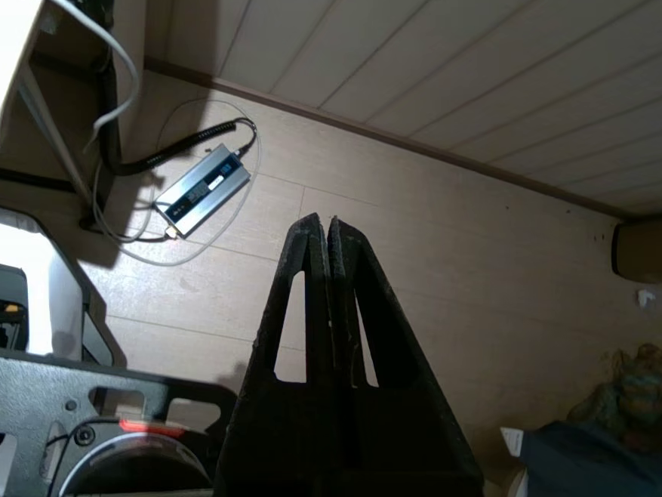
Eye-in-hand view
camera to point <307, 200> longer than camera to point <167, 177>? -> Yes
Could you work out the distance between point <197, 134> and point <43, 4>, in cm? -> 79.0cm
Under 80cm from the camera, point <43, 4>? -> Yes
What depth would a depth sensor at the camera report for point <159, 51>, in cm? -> 100.5cm
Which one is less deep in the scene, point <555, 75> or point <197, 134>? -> Point <555, 75>
